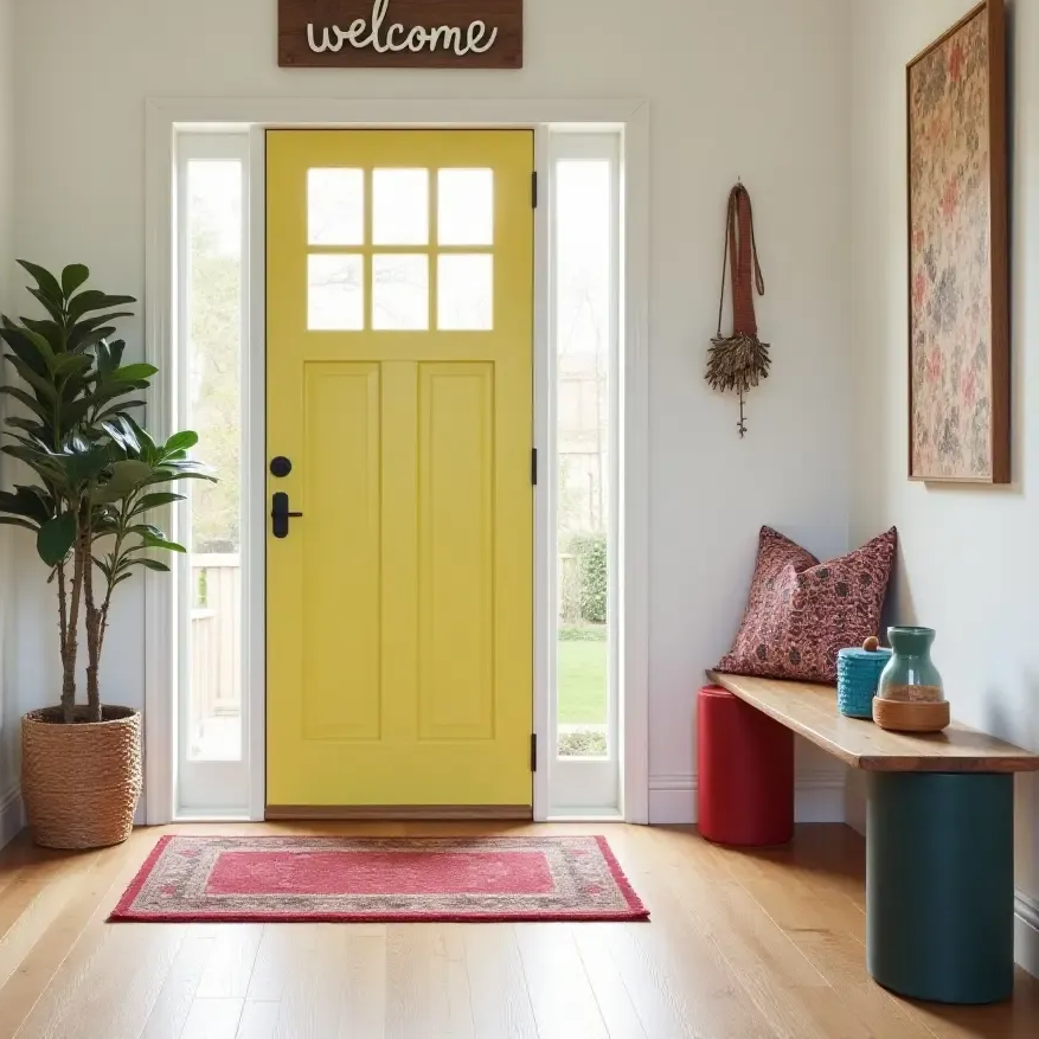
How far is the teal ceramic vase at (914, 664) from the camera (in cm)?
299.2
